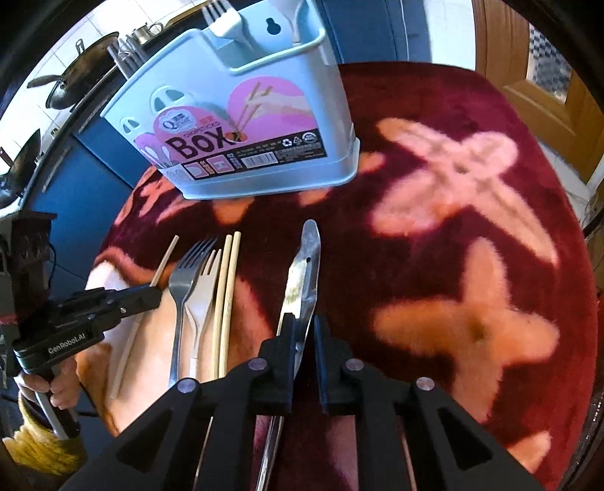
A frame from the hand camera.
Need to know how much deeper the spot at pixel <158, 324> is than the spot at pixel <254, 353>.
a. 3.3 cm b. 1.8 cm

a

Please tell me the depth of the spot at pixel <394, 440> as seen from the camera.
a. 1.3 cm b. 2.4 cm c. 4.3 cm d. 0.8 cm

c

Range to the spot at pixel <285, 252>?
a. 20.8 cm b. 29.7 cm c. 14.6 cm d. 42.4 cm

c

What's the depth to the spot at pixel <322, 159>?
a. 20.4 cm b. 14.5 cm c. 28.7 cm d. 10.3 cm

b

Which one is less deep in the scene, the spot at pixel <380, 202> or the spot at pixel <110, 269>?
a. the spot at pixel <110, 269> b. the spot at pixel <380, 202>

b

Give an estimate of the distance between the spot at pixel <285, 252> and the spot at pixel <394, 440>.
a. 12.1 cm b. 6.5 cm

a

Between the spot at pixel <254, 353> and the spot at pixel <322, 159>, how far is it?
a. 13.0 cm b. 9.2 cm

a

